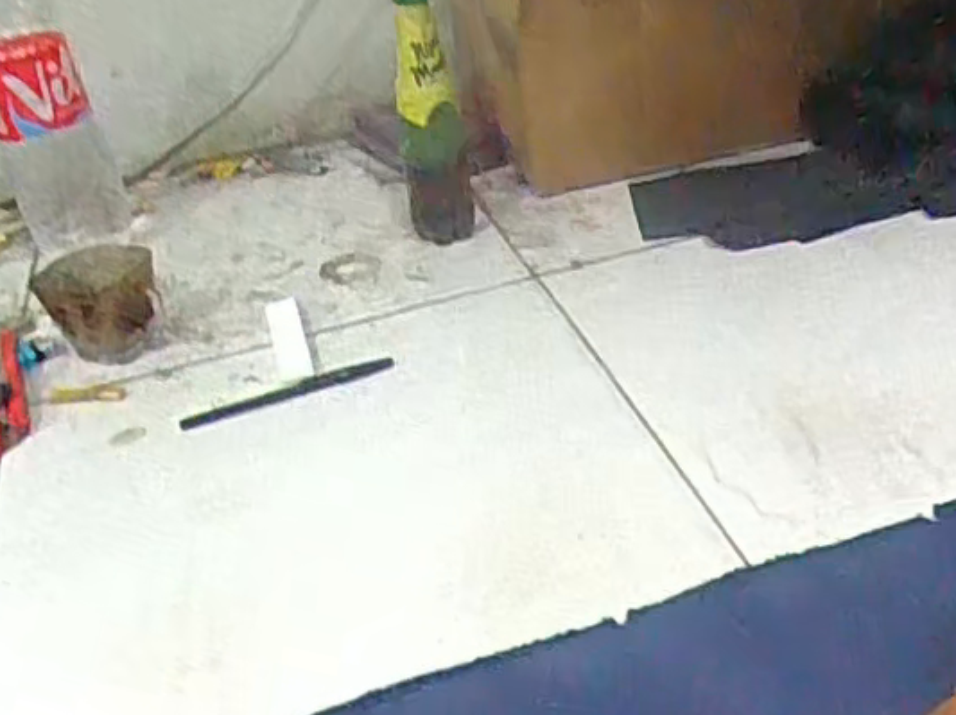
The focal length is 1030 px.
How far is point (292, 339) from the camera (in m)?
0.77
